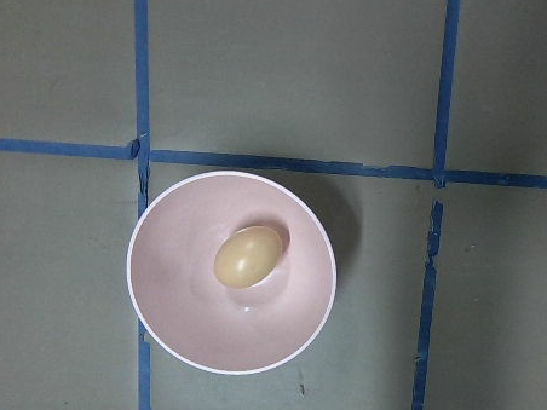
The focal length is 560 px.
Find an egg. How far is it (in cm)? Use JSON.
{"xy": [247, 258], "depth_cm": 42.5}
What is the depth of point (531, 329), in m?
0.48
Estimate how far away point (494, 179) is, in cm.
45.7
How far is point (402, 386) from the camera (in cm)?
49.3
